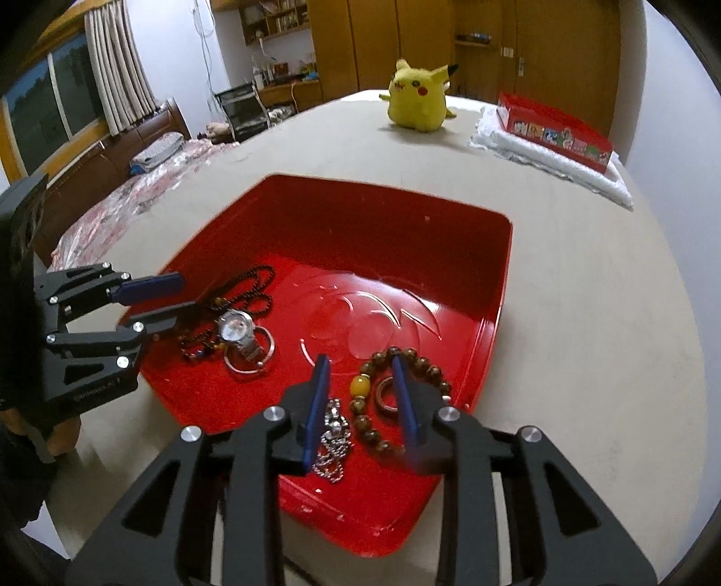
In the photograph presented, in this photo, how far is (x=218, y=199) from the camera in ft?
1.278

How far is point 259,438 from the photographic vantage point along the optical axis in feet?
0.212

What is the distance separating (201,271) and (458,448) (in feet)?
0.846

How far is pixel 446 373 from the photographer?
18.5cm

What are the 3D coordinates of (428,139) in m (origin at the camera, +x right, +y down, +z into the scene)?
(0.128, -0.295, 0.457)

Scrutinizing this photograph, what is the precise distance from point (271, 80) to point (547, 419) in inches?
133.79

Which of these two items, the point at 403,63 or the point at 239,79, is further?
the point at 239,79

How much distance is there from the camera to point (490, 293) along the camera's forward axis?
206 mm

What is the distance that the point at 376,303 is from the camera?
0.231 m

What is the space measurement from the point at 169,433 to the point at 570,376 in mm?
328

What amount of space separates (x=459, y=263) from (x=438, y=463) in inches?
7.52

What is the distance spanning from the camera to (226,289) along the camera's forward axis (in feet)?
0.845

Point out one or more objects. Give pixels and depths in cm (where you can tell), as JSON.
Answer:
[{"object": "silver chain", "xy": [333, 437]}, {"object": "brown bead bracelet", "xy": [419, 360]}, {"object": "brown ring", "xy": [385, 399]}, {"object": "watch", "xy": [236, 327], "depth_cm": 20.8}, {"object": "black bead necklace", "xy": [255, 282]}, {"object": "red tray", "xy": [387, 216], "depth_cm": 24.1}]

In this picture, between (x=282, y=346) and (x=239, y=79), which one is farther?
(x=239, y=79)

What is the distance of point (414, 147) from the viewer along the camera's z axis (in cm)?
43.5

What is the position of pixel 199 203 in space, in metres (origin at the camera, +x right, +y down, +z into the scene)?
(-0.279, -0.158, 0.398)

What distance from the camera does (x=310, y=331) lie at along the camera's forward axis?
22.0 cm
